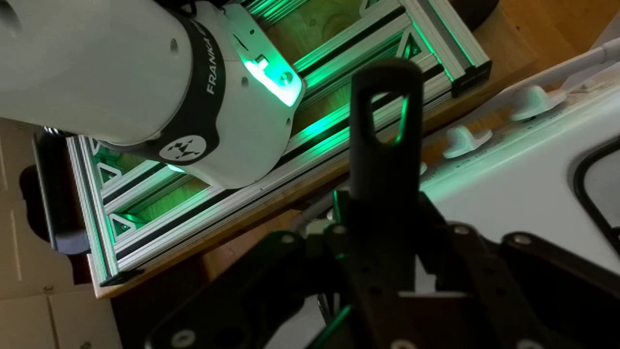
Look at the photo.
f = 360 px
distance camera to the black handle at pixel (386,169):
0.141 meters
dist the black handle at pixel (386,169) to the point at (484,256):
0.050 meters
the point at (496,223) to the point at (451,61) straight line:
0.152 meters
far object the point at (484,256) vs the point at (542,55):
the point at (542,55)
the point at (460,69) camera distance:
0.327 meters
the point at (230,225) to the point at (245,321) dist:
0.354 meters
